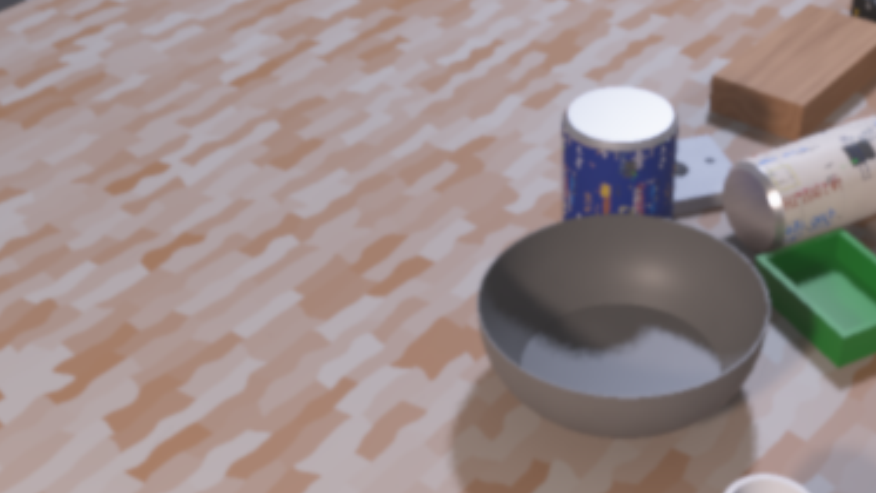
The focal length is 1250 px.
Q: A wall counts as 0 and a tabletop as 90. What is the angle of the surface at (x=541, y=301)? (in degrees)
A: 40
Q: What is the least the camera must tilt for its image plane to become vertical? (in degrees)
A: 36
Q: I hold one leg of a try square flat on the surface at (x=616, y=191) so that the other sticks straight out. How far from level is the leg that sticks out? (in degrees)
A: 0
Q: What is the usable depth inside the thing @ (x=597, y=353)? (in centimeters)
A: 5.4
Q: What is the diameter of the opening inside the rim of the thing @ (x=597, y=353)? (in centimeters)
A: 16.6
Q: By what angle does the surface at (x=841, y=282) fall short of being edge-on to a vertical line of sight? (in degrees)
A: 89
